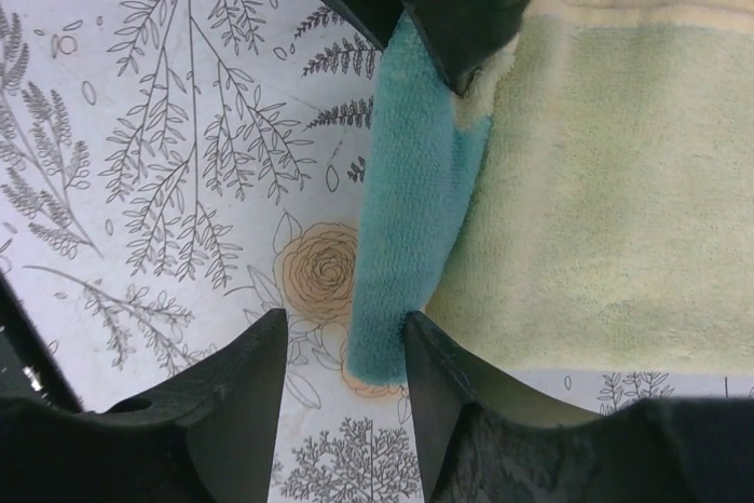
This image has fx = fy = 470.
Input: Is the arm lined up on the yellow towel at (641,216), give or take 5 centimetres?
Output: No
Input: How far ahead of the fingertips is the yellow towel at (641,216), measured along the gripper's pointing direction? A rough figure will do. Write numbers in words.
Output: Three centimetres
